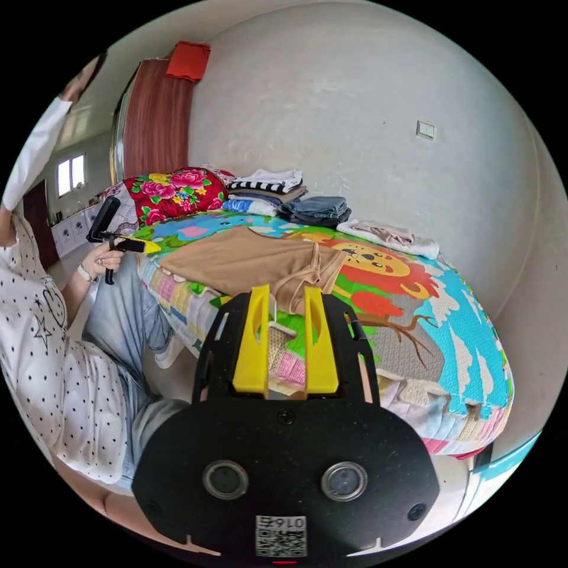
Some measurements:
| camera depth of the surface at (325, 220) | 971 mm |
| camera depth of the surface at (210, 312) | 375 mm |
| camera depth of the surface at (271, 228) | 899 mm |
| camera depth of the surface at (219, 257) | 500 mm |
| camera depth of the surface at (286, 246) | 579 mm |
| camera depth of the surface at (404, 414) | 194 mm |
